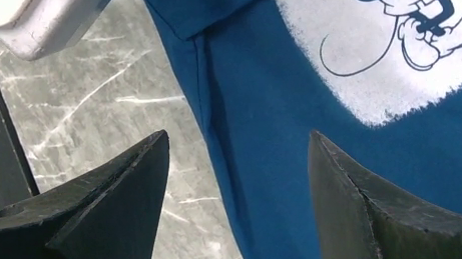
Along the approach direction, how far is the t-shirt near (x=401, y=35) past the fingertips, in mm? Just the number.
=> 102
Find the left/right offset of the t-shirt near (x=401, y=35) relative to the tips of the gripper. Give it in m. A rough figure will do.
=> right 0.10
